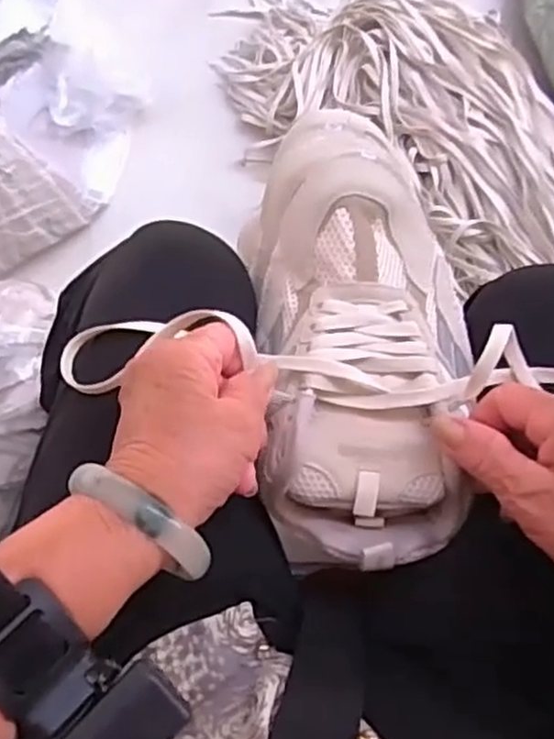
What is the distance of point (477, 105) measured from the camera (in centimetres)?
79.7

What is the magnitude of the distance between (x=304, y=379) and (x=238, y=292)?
0.309 feet

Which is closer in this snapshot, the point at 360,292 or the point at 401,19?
the point at 360,292

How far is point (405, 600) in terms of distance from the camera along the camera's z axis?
43.1cm

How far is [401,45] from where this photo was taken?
817 millimetres

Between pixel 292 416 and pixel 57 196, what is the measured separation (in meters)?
0.52

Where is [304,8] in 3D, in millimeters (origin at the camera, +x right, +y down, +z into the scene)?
(35, -456, 927)

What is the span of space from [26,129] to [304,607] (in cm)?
61.4

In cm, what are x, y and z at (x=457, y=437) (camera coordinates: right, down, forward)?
(8.4, 3.2, 35.2)

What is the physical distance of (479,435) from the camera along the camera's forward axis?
34.6 cm

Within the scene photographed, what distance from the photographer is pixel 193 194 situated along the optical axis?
33.73 inches

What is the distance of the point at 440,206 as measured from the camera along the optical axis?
0.79 metres

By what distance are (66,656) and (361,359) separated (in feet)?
0.66

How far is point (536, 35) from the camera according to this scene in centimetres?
88.3

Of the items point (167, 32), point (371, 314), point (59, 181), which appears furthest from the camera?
point (167, 32)

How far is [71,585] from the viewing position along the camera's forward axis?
25.9 centimetres

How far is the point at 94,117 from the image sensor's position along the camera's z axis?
842mm

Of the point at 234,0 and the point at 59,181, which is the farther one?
the point at 234,0

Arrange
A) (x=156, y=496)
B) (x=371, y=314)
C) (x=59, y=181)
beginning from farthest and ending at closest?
(x=59, y=181) > (x=371, y=314) > (x=156, y=496)

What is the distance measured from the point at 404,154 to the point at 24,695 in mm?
705

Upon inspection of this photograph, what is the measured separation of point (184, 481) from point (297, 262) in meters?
0.17

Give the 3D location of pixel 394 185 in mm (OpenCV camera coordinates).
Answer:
(65, -103, 414)

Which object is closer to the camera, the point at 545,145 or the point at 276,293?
the point at 276,293
